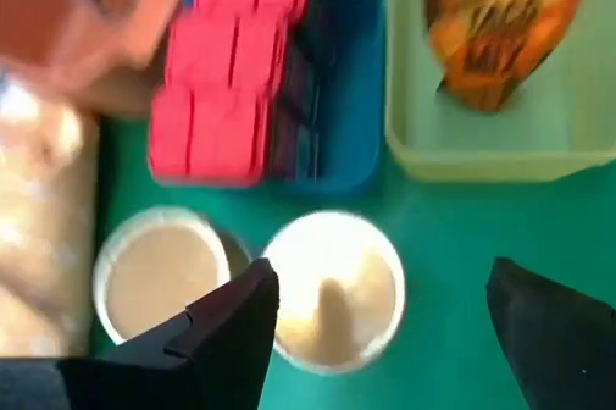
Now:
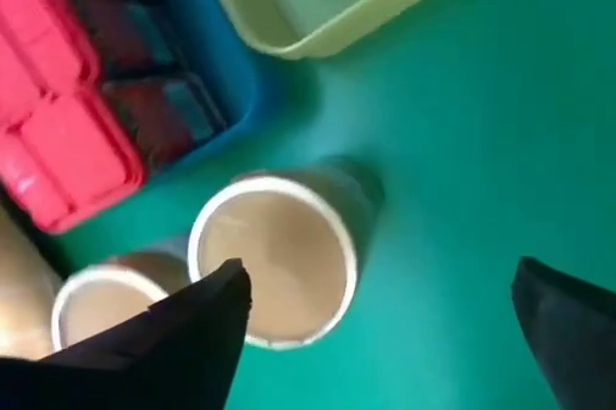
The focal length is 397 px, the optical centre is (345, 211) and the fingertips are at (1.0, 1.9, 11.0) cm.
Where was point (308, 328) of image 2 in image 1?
[332, 358]
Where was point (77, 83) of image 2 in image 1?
[260, 87]
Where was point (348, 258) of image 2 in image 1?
[397, 307]
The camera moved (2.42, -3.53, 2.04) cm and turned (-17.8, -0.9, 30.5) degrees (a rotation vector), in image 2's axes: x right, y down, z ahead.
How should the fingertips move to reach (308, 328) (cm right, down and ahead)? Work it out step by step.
Same point in image 1: (332, 358)
Lens distortion: small
Without the rotation = (332, 358) rotated by (17.8, 0.9, -30.5) degrees = (379, 220)
Shift in y = 220 - 328 = -108 px
Pixels from centre = 220 - 211 = 9 px
Depth = (focal length * move down - pixels from centre * move ahead) / shift = (397 * (-3.53) - 9 * 2.04) / (-108) = (-1401.41 - 18.36) / (-108) = -1419.77 / (-108) = 13.1 cm
Right of the camera = (x - centre x) * depth / focal length = (308 - 345) * 13.1 / 397 = -1.2 cm
Down from the camera = (y - centre y) * depth / focal length = (328 - 211) * 13.1 / 397 = 3.9 cm
Offset = (right, down, depth) - fingertips = (-1.2, 3.9, 13.1) - (1.0, 1.9, 11.0) = (-2.2, 2.0, 2.1) cm
Between the fingers? no
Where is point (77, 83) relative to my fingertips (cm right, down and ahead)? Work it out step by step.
Same point in image 1: (260, 87)
Lens distortion: small
Without the rotation = (260, 87) rotated by (17.8, 0.9, -30.5) degrees = (162, 12)
Shift in x = 162 - 77 = 85 px
Pixels from centre = 162 - 345 = -183 px
Depth = (focal length * move right - pixels from centre * move ahead) / shift = (397 * 2.42 - (-183) * 2.04) / 85 = (960.74 - (-373.32)) / 85 = 1334.06 / 85 = 15.7 cm
Right of the camera ~ -10.8 cm
Down from the camera ~ -5.1 cm
Offset = (right, down, depth) - fingertips = (-10.8, -5.1, 15.7) - (1.0, 1.9, 11.0) = (-11.8, -7.0, 4.7) cm
Between the fingers? no
